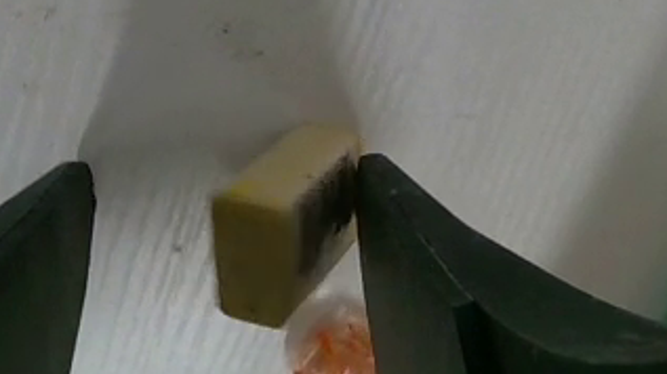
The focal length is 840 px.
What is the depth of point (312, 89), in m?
0.15
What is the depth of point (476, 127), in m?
0.16
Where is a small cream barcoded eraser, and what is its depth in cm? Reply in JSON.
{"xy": [283, 225], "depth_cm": 12.5}
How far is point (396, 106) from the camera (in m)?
0.15
